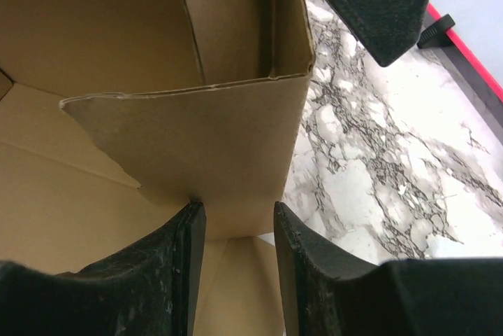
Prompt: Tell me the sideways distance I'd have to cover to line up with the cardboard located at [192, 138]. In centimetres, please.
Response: Left: 1.3 centimetres.

